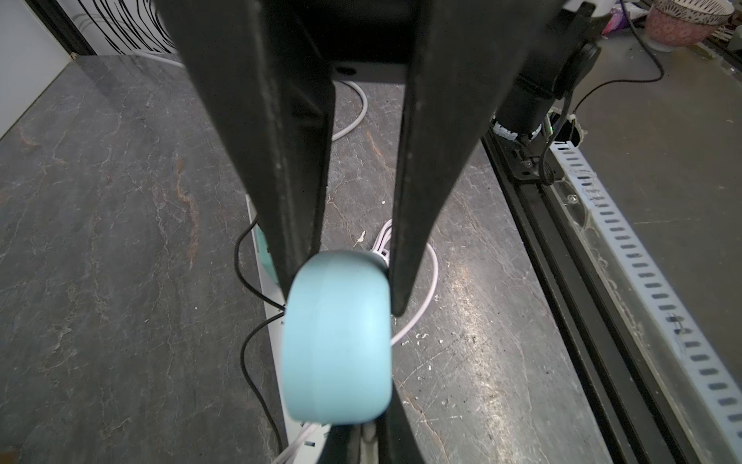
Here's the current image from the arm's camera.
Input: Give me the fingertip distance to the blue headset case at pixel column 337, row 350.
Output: 3.7 centimeters in a straight line.
